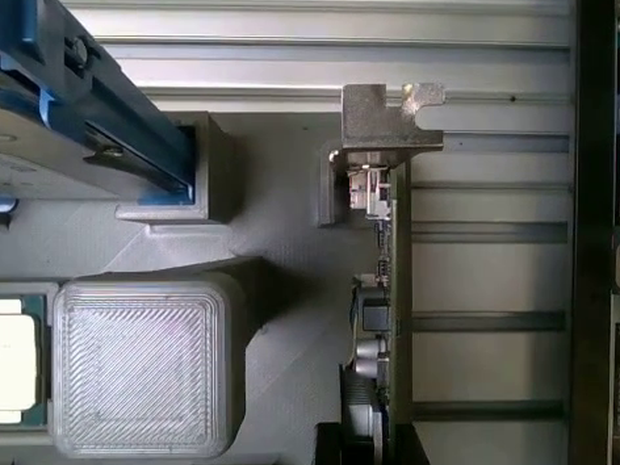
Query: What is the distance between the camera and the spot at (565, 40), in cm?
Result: about 22.8 cm
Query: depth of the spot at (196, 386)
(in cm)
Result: about 7.8 cm
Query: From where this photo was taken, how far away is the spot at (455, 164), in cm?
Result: about 22.7 cm
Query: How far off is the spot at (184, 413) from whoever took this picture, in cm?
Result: about 7.8 cm
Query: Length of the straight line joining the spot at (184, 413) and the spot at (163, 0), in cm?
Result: about 20.5 cm
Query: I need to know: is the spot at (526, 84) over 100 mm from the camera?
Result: yes
